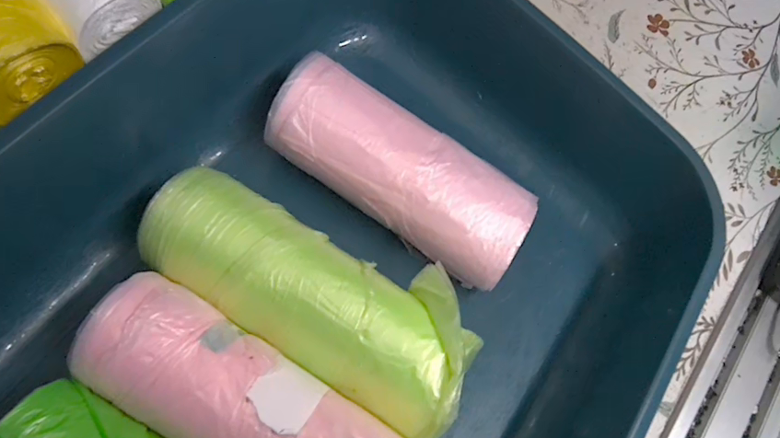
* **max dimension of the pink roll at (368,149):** 5.1 inches.
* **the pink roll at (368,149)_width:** 1.9 inches.
